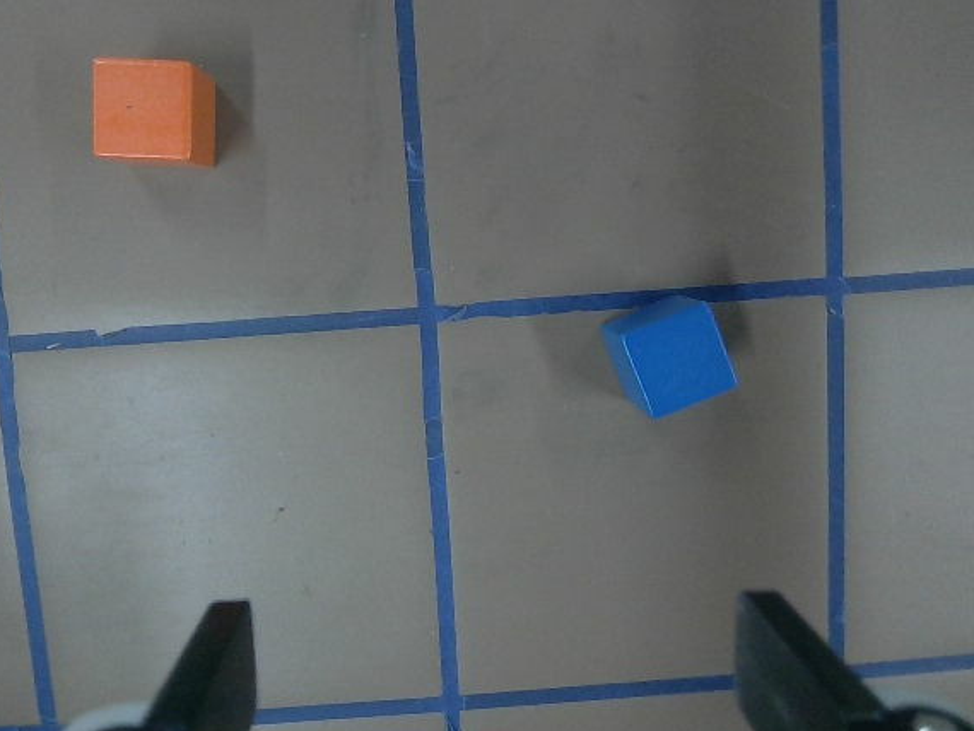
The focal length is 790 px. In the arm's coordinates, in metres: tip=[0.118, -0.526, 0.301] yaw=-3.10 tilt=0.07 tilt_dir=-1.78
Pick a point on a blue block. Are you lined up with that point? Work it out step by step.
Blue block: at (668, 352)
Going straight down, the gripper lands at: (444, 404)
Offset right in the picture ≈ 0.115 m
Offset up in the picture ≈ 0.031 m
Picture right, in the arm's axes = (cos(yaw), sin(yaw)) = (cos(-3.10), sin(-3.10)) = (-0.999, -0.042)
Picture up, in the arm's axes = (-sin(yaw), cos(yaw)) = (0.042, -0.999)
Move = offset right · picture right + offset up · picture up = 0.115 · (-0.999, -0.042) + 0.031 · (0.042, -0.999) = (-0.114, -0.036) m
New position = tip + move = (0.118, -0.526) + (-0.114, -0.036) = (0.004, -0.562) m
Distance to move = √((-0.114)² + (-0.036)²) = 0.120 m
Lined up (within 0.02 m)? 0.120 ≥ 0.02, so no
